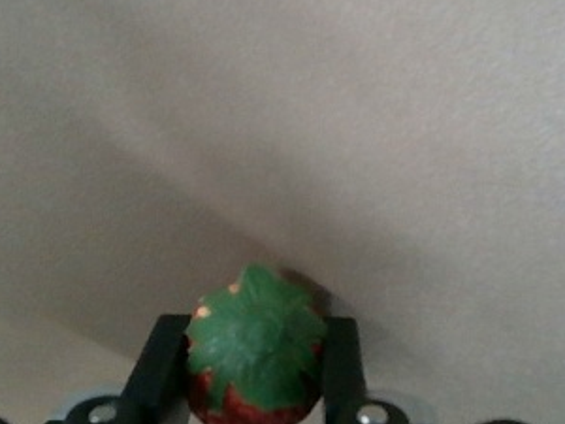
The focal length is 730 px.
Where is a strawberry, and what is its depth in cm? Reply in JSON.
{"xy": [255, 334], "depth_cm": 13.7}
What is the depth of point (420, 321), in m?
0.157
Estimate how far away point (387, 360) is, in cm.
15.9
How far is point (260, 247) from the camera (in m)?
0.156
